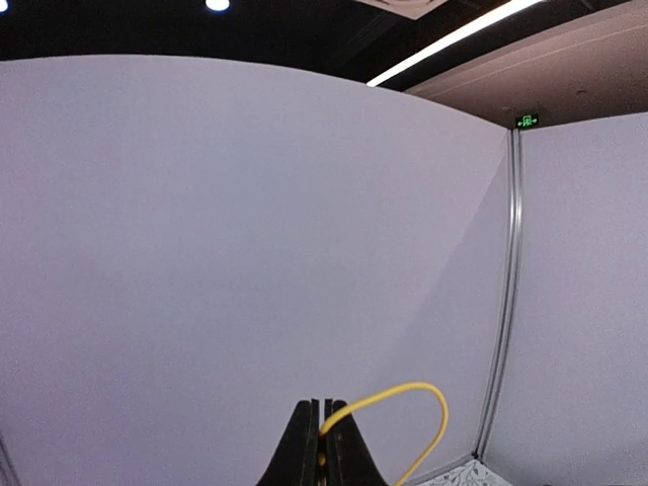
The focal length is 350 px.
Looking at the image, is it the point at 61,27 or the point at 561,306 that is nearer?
the point at 561,306

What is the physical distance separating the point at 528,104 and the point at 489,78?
2.620ft

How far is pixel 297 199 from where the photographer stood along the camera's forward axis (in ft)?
1.936

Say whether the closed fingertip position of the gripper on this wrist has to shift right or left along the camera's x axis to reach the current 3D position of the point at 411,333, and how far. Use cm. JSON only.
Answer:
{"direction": "right", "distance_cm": 19.4}

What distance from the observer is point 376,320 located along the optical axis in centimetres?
66.8

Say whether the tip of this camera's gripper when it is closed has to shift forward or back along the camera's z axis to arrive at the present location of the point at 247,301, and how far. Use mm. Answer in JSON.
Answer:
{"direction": "forward", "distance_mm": 474}

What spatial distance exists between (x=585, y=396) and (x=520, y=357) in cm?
21.8

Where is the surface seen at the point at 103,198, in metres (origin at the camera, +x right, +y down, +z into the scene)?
(-0.341, -0.062, 0.467)

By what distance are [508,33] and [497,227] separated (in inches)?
88.33

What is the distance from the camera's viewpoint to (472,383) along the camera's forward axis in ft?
2.634

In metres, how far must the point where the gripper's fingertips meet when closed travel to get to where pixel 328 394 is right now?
0.602

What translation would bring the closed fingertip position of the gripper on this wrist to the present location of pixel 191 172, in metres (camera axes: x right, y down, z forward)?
(-0.206, -0.157, 0.426)

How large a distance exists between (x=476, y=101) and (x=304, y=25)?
1.983 meters

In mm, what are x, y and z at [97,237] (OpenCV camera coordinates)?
(-352, -1, 468)

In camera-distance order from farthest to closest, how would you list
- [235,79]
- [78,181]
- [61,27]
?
[61,27]
[235,79]
[78,181]

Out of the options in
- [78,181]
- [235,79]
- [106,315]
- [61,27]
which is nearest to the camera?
[78,181]

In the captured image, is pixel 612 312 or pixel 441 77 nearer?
pixel 612 312

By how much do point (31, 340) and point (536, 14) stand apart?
3057 millimetres

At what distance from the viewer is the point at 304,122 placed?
1.920ft

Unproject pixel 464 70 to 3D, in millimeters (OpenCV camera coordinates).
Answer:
(1242, -1453, 2574)

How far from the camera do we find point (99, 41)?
2531mm

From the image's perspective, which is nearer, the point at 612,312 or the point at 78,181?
the point at 78,181

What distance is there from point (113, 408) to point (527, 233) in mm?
997

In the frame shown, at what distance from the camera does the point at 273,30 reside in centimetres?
318.7

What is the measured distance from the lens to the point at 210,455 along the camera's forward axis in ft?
1.805

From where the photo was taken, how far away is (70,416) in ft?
1.465

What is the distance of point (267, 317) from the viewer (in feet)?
1.914
